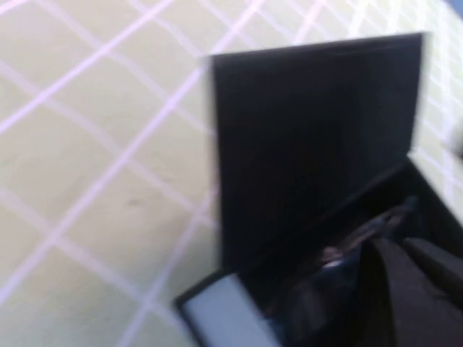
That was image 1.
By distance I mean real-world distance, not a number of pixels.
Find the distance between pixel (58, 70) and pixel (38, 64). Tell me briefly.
roughly 0.3 inches
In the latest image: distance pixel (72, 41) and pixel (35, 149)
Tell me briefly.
About 2.5 inches apart.
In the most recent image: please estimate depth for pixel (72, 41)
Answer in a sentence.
The camera is 7.8 inches from pixel (72, 41).
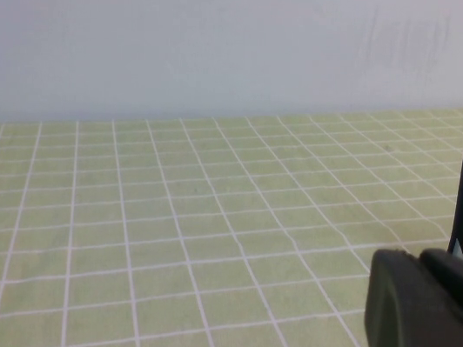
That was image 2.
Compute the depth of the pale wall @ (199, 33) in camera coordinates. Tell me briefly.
About 30.3 inches from the camera.
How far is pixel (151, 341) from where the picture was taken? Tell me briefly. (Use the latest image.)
Approximately 14.5 inches.
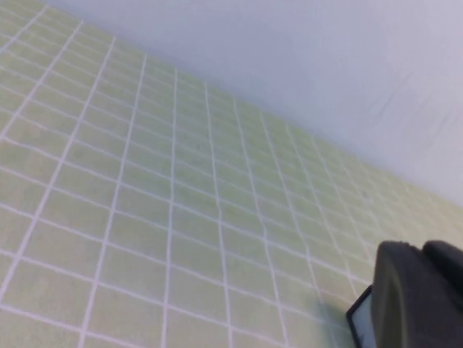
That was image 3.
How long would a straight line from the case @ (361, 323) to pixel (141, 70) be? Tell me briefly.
Somewhere around 18.6 inches.
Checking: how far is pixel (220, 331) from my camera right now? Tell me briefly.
Depth: 13.6 inches.
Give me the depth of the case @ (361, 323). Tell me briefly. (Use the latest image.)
16.4 inches from the camera.
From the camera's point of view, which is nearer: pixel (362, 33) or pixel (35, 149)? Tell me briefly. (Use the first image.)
Should be pixel (35, 149).
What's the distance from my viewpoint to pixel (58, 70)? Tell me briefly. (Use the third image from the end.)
About 7.3 inches from the camera.
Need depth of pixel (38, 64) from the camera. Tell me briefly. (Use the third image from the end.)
Somewhere near 7.1 inches.
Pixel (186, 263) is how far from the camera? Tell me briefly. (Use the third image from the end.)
Somewhere near 6.8 inches.
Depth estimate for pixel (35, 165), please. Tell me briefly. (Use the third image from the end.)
Roughly 6.2 inches from the viewpoint.
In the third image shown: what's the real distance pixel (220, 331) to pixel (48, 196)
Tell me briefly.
Somewhere around 6.4 inches.
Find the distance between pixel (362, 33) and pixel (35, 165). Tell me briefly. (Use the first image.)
12.8 inches or so.
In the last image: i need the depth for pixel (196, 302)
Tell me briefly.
Roughly 14.1 inches from the viewpoint.
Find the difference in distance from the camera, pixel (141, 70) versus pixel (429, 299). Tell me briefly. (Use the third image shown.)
24.8 inches farther.
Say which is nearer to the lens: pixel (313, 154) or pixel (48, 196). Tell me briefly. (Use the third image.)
Pixel (48, 196), by the look of it.
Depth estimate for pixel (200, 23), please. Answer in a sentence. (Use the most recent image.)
It's about 30.2 inches away.
